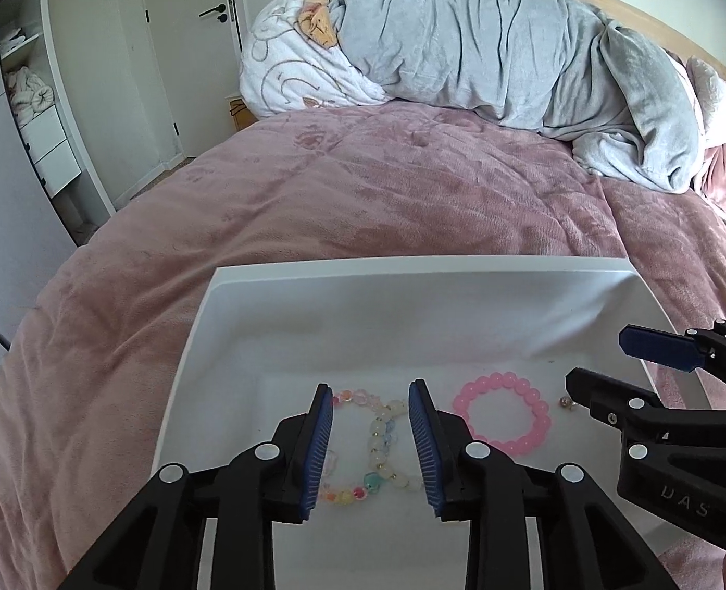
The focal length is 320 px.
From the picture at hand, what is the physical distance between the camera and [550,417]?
0.199 metres

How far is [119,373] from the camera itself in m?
0.215

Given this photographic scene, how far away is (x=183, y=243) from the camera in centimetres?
31.7

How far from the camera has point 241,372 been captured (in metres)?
0.196

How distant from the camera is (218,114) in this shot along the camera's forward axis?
62.81 inches

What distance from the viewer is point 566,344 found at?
0.224 metres

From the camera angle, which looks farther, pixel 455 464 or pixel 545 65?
pixel 545 65

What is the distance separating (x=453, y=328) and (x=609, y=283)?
0.121 metres

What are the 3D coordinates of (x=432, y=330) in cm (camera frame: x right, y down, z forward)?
(4.5, 2.3, 20.5)

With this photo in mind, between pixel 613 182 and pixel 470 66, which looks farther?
pixel 470 66

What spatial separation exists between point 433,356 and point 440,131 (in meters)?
0.494

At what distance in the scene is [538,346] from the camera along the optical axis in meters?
0.223

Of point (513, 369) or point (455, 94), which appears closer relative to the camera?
point (513, 369)

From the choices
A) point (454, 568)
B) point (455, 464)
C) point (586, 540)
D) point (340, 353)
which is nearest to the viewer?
point (586, 540)

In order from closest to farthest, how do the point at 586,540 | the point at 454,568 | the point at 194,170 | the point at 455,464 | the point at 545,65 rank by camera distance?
the point at 586,540 < the point at 455,464 < the point at 454,568 < the point at 194,170 < the point at 545,65

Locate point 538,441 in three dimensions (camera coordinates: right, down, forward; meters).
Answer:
(0.127, 0.104, 0.188)

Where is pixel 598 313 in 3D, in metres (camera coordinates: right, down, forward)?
(0.180, 0.012, 0.197)

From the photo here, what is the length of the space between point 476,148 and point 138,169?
2.235 m

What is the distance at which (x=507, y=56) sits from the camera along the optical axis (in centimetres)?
46.7

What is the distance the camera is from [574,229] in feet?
1.142

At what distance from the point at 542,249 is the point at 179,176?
502 mm

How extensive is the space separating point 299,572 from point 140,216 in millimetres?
421

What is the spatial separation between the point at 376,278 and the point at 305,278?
0.039 metres
